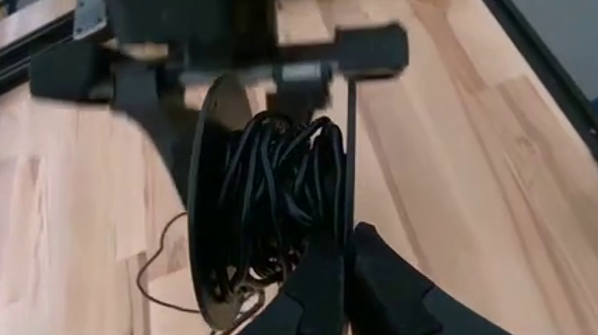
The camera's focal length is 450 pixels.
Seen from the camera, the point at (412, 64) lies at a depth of 407 mm.
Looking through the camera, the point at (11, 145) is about 559 mm away.
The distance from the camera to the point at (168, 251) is 401 mm.
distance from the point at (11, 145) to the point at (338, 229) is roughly 582 mm
